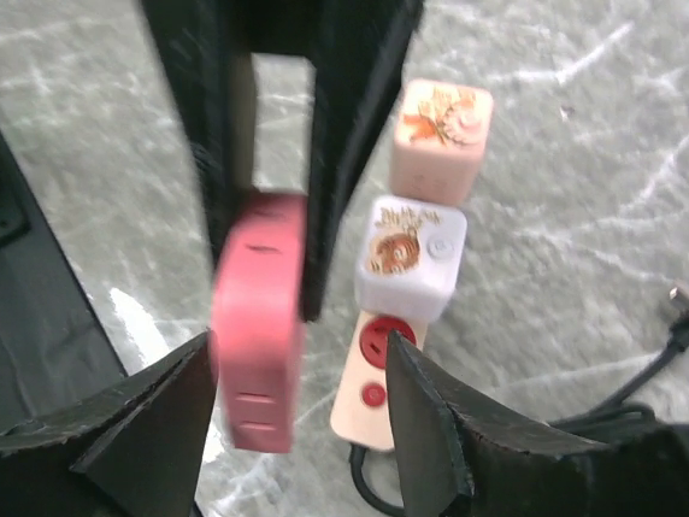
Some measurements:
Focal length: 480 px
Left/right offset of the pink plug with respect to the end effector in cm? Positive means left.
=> 0.6
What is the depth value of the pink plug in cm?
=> 9.7
